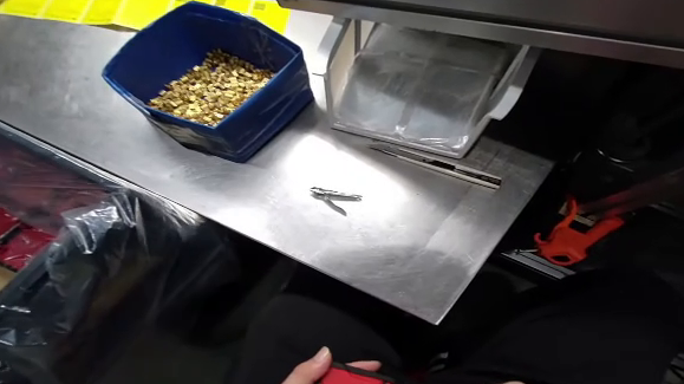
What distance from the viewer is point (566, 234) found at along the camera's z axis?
1.519 ft

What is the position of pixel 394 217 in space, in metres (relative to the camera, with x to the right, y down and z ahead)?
(0.059, 0.039, 0.413)

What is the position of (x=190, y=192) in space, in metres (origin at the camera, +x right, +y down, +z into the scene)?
(-0.166, 0.004, 0.429)

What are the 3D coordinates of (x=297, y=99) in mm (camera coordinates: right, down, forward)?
(-49, -136, 458)

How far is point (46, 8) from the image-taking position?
1.845 feet

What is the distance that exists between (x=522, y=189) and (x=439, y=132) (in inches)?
5.09

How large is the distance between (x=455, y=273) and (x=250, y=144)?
0.950 ft

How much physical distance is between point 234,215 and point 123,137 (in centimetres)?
18.2

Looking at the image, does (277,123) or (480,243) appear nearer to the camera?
(480,243)

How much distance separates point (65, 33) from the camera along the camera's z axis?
550mm

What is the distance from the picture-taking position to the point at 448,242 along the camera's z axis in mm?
398

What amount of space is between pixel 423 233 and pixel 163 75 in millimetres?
382

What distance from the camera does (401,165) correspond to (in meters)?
0.441

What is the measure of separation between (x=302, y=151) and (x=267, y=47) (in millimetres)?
150

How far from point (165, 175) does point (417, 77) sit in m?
0.329

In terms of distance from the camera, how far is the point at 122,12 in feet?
1.785

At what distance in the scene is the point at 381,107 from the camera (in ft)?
1.523

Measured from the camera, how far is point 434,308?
36.9 cm

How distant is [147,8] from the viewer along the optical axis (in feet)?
1.798
